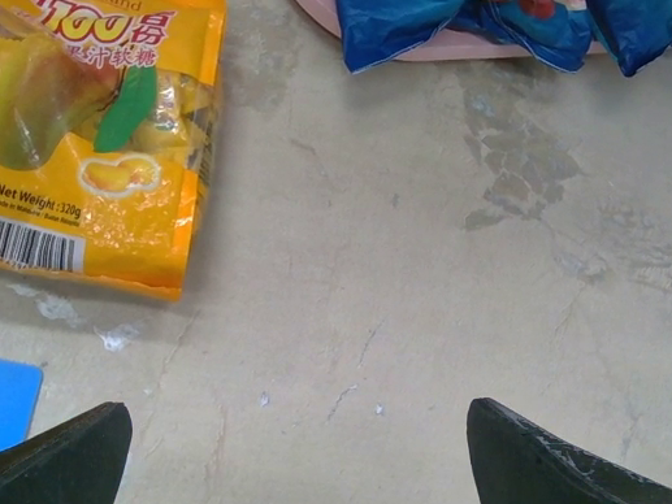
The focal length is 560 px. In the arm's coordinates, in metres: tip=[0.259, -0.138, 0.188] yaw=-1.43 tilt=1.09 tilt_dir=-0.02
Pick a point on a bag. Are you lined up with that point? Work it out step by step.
Bag: at (50, 174)
Spot straight below the gripper: (218, 430)
Offset right in the picture ≈ -0.088 m
Offset up in the picture ≈ 0.107 m
Picture right, in the arm's axes = (cos(yaw), sin(yaw)) = (cos(-1.43), sin(-1.43)) = (0.140, -0.990)
Picture up, in the arm's axes = (-sin(yaw), cos(yaw)) = (0.990, 0.140)
Move = offset right · picture right + offset up · picture up = -0.088 · (0.140, -0.990) + 0.107 · (0.990, 0.140) = (0.094, 0.102) m
Target = tip + move = (0.259, -0.138) + (0.094, 0.102) = (0.353, -0.036) m
Length of the move = √(0.094² + 0.102²) = 0.139 m
Lined up (within 0.02 m)? 0.139 ≥ 0.02, so no
